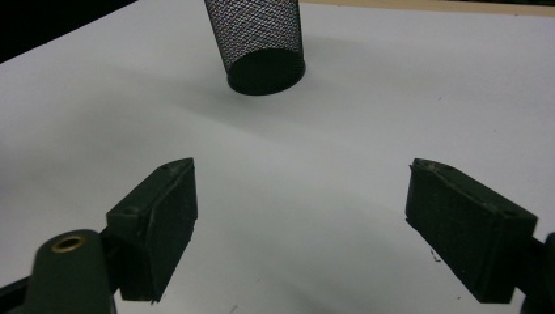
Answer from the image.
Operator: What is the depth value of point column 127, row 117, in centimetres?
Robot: about 28.5 cm
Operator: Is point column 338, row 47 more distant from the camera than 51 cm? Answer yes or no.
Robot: no
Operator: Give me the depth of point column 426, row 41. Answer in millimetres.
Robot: about 295 mm
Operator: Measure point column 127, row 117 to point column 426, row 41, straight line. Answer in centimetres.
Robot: about 31.7 cm
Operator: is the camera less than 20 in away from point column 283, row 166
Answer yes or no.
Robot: yes
